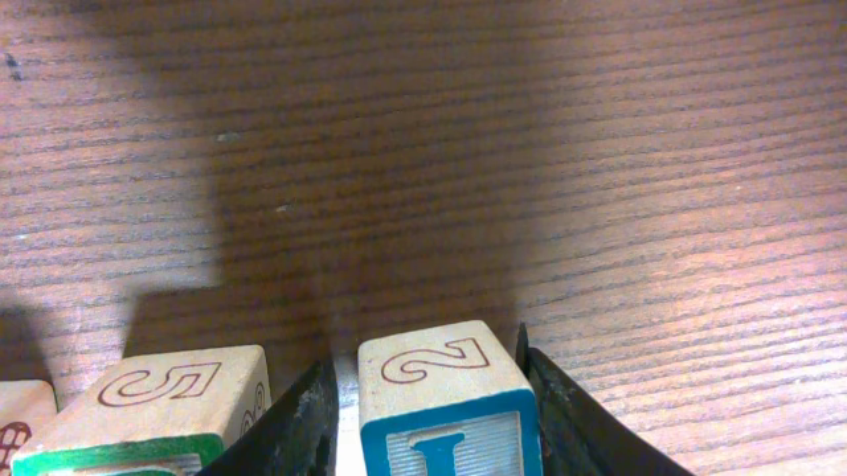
Looking at this frame, how far are the fingertips from the cube seen at column 447, row 411 in cm? A rough figure will do.
Answer:
3 cm
